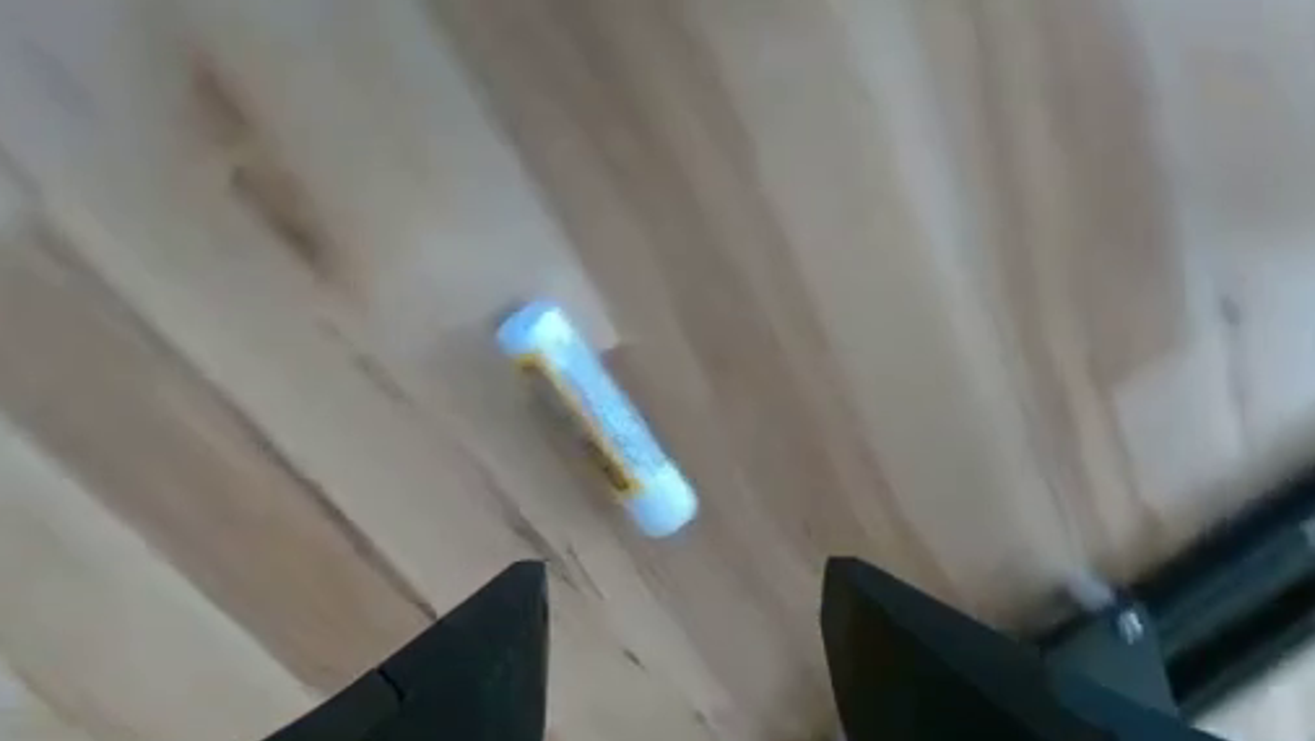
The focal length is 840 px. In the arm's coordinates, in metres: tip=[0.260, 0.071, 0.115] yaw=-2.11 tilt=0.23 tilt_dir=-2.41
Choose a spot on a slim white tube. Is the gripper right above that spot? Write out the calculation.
Slim white tube: at (596, 419)
Where the gripper would land: (559, 331)
Gap right in the image: about 0.009 m
Gap up in the image: about -0.024 m
Image right, in the arm's axes = (cos(yaw), sin(yaw)) = (cos(-2.11), sin(-2.11)) = (-0.513, -0.858)
Image up, in the arm's axes = (-sin(yaw), cos(yaw)) = (0.858, -0.513)
Move = gap right * image right + gap up * image up = 0.009 * (-0.513, -0.858) + (-0.024) * (0.858, -0.513) = (-0.025, 0.005) m
Goal = tip + move = (0.260, 0.071) + (-0.025, 0.005) = (0.235, 0.076) m
Distance to move = sqrt((-0.025)^2 + 0.005^2) = 0.025 m
Lined up (within 0.02 m)? 0.025 >= 0.02, so no
